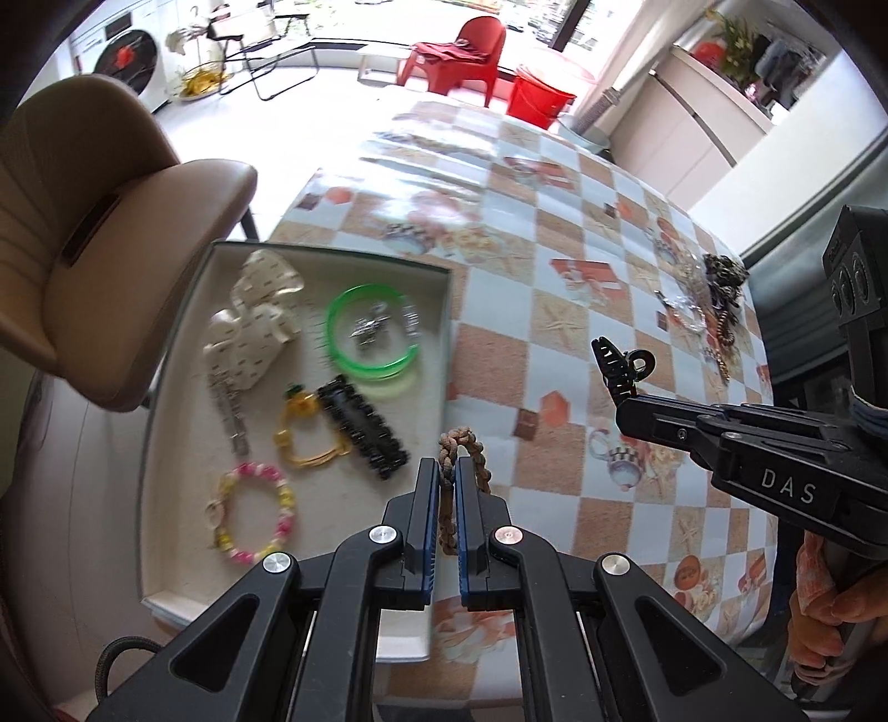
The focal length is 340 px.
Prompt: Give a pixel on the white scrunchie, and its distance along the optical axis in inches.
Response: [253, 328], 8.1 inches

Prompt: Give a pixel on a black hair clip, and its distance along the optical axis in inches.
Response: [364, 428], 9.2 inches

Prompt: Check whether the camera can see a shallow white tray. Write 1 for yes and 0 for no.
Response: 1

